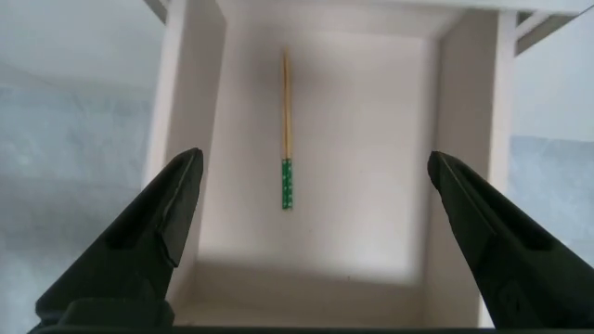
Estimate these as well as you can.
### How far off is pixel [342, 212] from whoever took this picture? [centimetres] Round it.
45

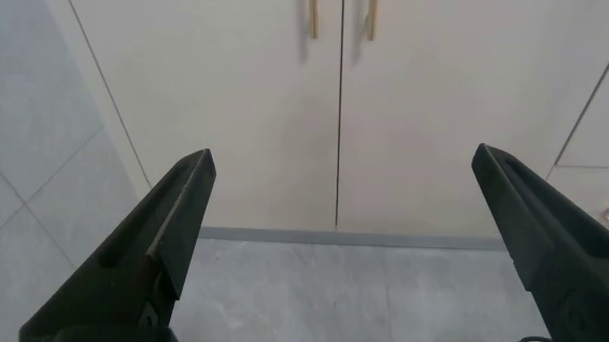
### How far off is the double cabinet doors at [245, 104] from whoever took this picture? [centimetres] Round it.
62

